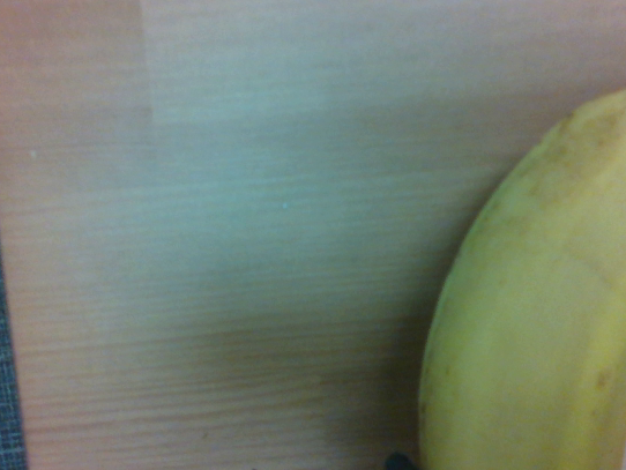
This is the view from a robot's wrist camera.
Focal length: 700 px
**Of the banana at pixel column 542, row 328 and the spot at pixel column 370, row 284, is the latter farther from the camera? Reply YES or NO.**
YES

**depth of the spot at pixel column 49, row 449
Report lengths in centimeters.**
It's 15.4 centimeters away.

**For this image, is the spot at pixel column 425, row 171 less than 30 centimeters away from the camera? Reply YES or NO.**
YES

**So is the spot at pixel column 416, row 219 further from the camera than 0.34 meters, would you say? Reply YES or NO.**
NO

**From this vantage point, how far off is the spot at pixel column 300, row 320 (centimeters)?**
The spot at pixel column 300, row 320 sits about 14.9 centimeters away.

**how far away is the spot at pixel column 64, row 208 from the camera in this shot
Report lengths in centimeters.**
The camera is 14.8 centimeters from the spot at pixel column 64, row 208.

